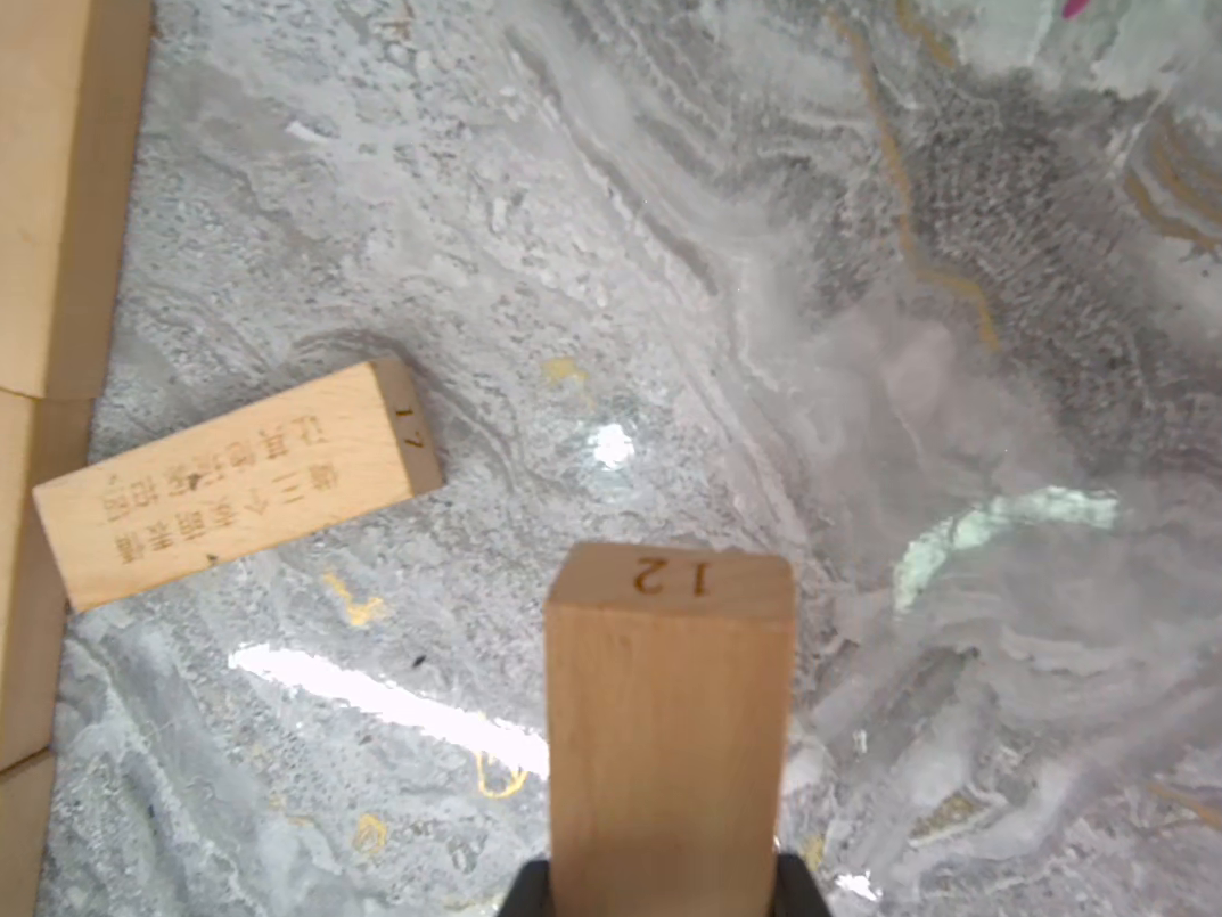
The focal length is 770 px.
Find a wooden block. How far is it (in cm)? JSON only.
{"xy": [670, 629], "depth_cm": 7.4}
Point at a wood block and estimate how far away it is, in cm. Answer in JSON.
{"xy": [55, 21], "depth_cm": 13.8}
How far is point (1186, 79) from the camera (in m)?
0.128
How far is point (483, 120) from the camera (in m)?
0.145
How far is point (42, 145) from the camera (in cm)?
14.1
